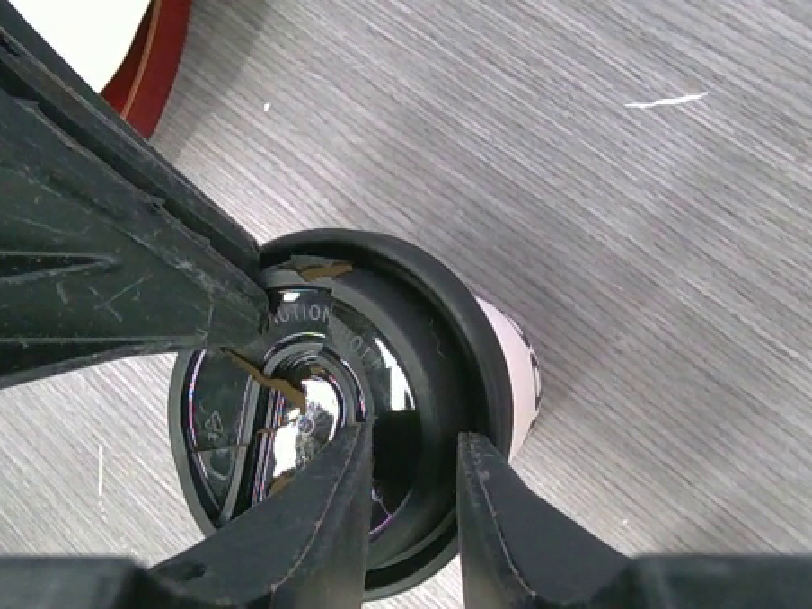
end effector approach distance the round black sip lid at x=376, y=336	0.019 metres
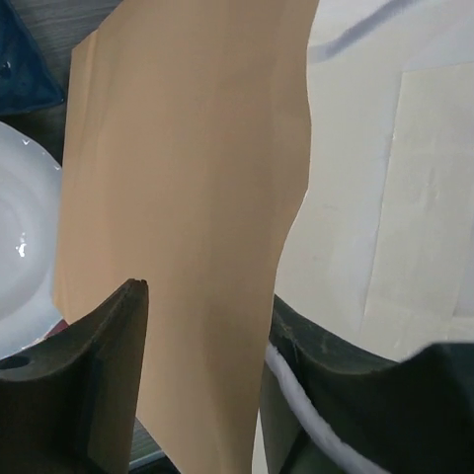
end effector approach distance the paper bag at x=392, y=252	0.206 metres
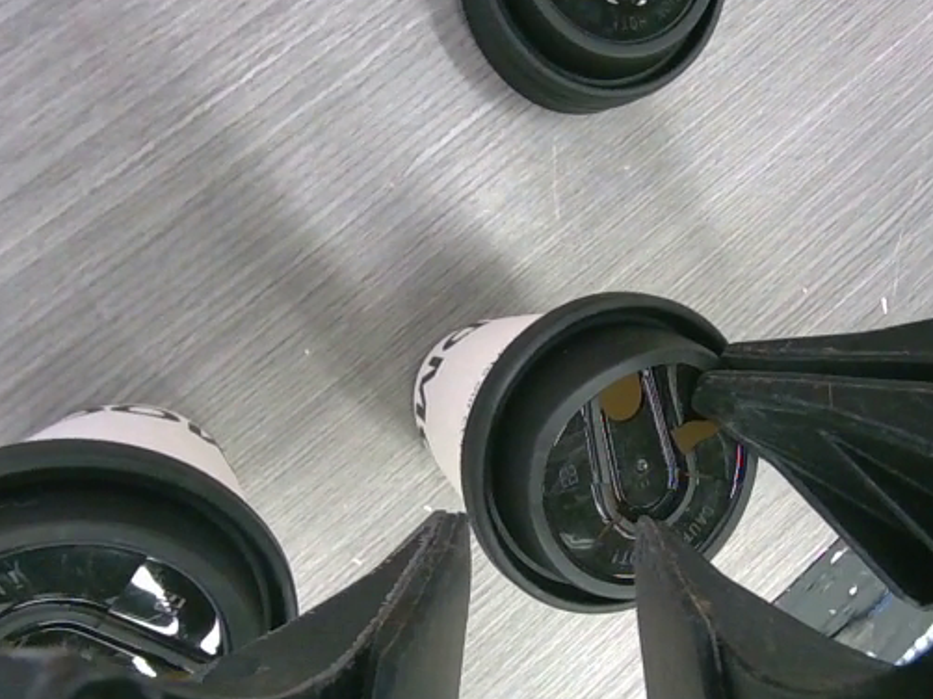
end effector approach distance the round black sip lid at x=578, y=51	0.164 metres
